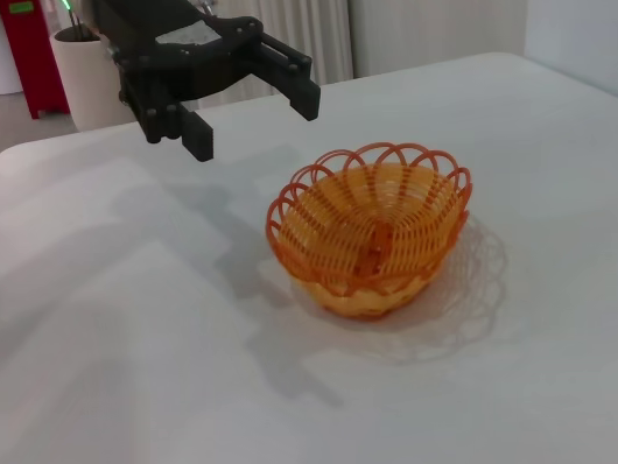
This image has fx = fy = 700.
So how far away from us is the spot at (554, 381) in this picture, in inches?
The spot at (554, 381) sits about 14.5in away.
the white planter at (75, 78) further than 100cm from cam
Yes.
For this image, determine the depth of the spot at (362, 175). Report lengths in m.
The camera is 0.515m from the spot at (362, 175).
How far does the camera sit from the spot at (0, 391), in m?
I'd estimate 0.410m.
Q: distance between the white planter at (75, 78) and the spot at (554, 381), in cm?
Estimated: 205.6cm.
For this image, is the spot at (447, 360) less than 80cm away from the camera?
Yes.
